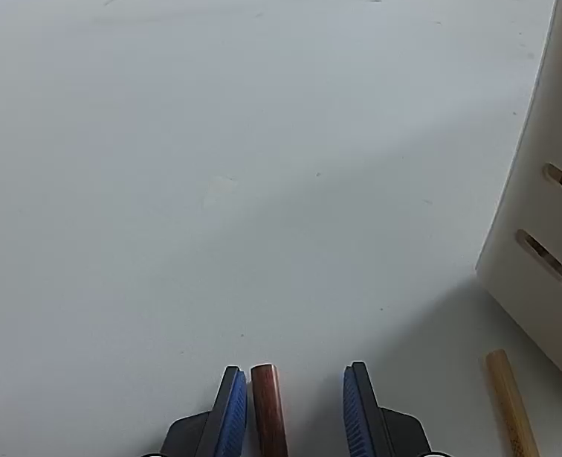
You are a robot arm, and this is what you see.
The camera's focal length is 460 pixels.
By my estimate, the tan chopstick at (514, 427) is 4.4 in from the camera.
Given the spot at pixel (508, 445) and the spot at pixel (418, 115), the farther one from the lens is the spot at pixel (418, 115).
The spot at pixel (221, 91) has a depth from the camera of 9.7 in.
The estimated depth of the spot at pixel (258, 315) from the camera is 5.7 in.
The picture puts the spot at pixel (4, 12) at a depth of 18.5 in.
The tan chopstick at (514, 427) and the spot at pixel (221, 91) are 8.4 in apart.
